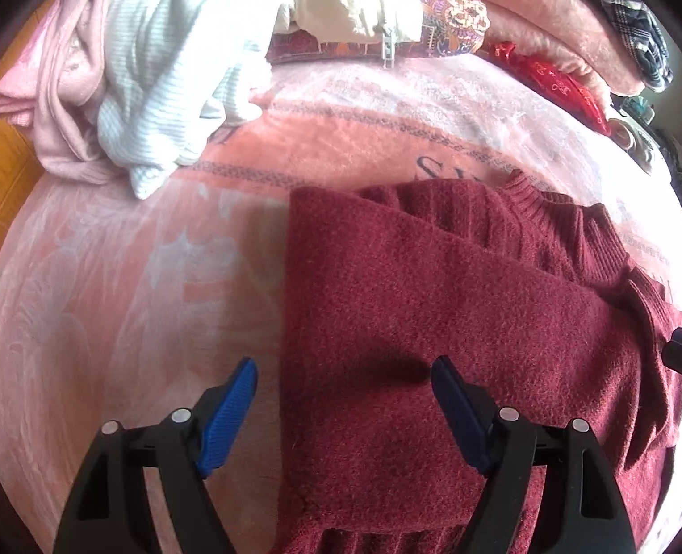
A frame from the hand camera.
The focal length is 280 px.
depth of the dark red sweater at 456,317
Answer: ~0.130 m
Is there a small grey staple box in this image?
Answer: no
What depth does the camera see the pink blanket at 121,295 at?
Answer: ~0.164 m
